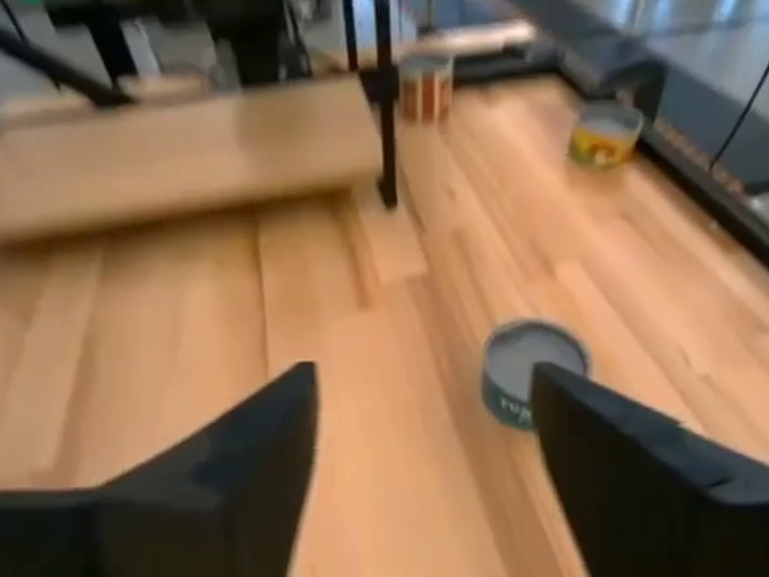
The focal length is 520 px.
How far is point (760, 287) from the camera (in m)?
0.393
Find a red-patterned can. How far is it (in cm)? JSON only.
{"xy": [426, 69], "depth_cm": 56.9}
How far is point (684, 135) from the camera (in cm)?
211.8
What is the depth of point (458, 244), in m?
0.446
